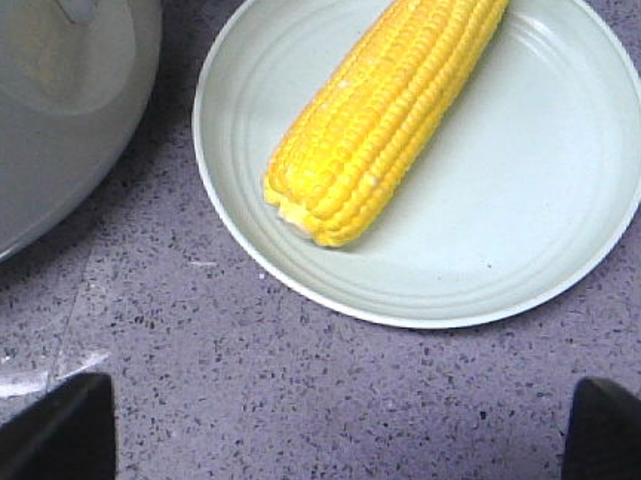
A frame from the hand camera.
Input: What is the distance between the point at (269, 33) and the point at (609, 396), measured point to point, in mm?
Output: 280 mm
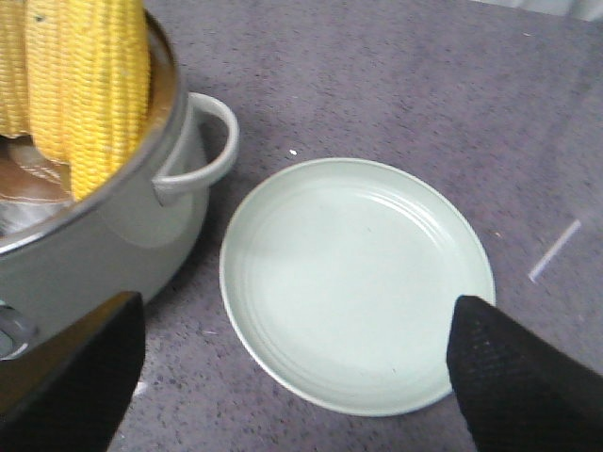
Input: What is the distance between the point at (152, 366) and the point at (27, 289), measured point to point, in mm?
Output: 113 mm
